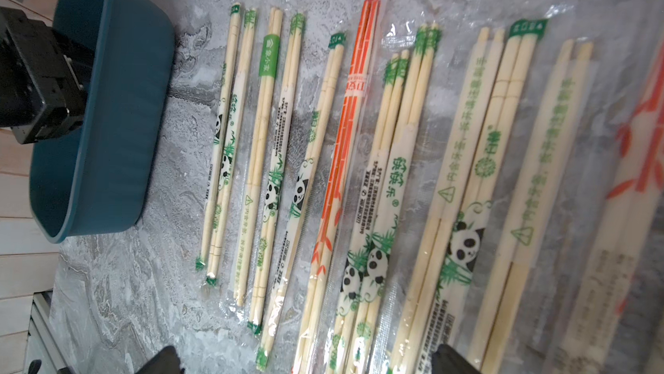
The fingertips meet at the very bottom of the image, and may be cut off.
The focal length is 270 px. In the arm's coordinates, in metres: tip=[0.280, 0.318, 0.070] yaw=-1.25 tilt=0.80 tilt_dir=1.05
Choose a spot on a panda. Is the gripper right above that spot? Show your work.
Panda: pixel (353, 276)
Going straight down, the gripper lands at: (370, 324)
Error right in the image: about -0.008 m
Error up in the image: about 0.023 m
Image right, in the arm's axes = (cos(yaw), sin(yaw)) = (cos(-1.25), sin(-1.25)) = (0.315, -0.949)
Image up, in the arm's axes = (-sin(yaw), cos(yaw)) = (0.949, 0.315)
Move = error right * image right + error up * image up = -0.008 * (0.315, -0.949) + 0.023 * (0.949, 0.315) = (0.019, 0.015) m
New position = tip + move = (0.280, 0.318) + (0.019, 0.015) = (0.299, 0.333) m
Distance to move = sqrt(0.019^2 + 0.015^2) = 0.024 m
Lined up (within 0.02 m)? 0.024 >= 0.02, so no
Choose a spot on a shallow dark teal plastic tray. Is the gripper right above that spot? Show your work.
Shallow dark teal plastic tray: pixel (90, 168)
Going straight down, the gripper lands at: (370, 324)
Error right in the image: about -0.224 m
Error up in the image: about 0.096 m
Image right, in the arm's axes = (cos(yaw), sin(yaw)) = (cos(-1.25), sin(-1.25)) = (0.315, -0.949)
Image up, in the arm's axes = (-sin(yaw), cos(yaw)) = (0.949, 0.315)
Move = error right * image right + error up * image up = -0.224 * (0.315, -0.949) + 0.096 * (0.949, 0.315) = (0.021, 0.243) m
New position = tip + move = (0.280, 0.318) + (0.021, 0.243) = (0.301, 0.561) m
Distance to move = sqrt(0.021^2 + 0.243^2) = 0.244 m
Lined up (within 0.02 m)? 0.244 >= 0.02, so no
